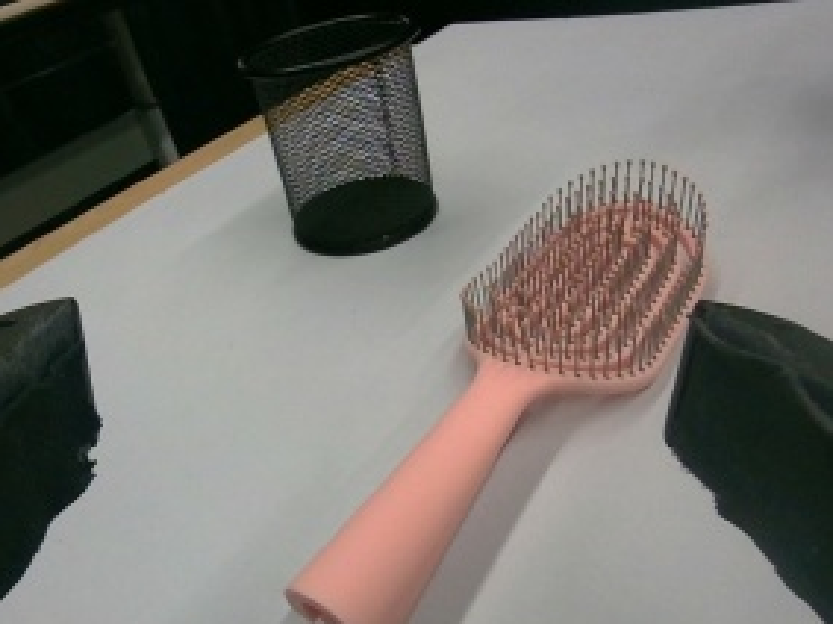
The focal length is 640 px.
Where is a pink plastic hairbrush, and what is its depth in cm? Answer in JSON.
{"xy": [584, 298], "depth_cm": 24.2}
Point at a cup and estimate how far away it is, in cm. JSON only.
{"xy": [331, 72], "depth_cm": 28.3}
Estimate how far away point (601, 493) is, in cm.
19.5
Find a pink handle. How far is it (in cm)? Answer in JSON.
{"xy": [357, 590], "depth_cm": 15.7}
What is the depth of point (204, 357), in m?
0.30
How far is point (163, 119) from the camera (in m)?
1.82
